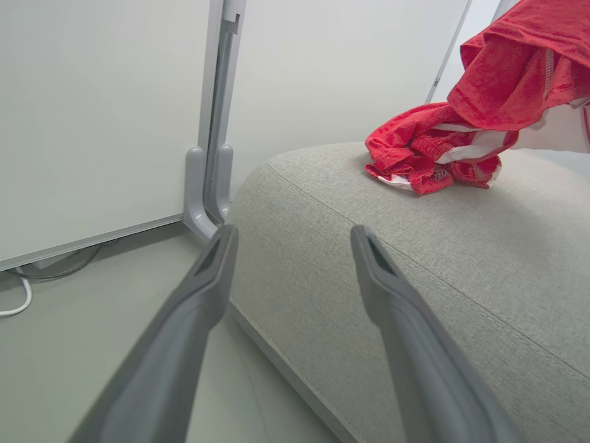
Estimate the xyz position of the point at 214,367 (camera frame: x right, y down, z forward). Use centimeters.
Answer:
(-13.1, 24.0, 50.4)

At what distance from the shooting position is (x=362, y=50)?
834mm

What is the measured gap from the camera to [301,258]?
1.131ft

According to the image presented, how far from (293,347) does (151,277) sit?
0.383m

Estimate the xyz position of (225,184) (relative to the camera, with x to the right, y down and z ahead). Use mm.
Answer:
(-168, -92, 740)

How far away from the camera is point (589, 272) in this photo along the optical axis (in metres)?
0.280

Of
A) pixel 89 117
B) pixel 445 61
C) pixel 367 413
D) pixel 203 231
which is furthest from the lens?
pixel 445 61

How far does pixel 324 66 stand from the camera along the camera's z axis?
30.11 inches

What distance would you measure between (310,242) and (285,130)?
21.21 inches

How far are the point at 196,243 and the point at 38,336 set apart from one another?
33.8 cm

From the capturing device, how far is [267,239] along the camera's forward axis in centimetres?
38.1

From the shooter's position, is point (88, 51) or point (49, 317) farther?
point (49, 317)

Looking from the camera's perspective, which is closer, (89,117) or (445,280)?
(445,280)

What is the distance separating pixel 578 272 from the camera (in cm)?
27.5

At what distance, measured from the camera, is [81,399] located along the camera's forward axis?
0.424 m

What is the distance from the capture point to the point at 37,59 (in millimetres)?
389

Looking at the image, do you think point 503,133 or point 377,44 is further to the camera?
point 377,44

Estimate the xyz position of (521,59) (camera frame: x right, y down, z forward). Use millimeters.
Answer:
(247, -176, 307)

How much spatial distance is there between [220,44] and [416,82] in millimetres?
889

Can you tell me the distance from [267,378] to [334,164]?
0.367m

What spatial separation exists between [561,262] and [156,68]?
62.1 centimetres

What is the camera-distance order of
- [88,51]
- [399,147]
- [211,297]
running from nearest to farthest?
[211,297] → [399,147] → [88,51]

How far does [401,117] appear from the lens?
0.392m
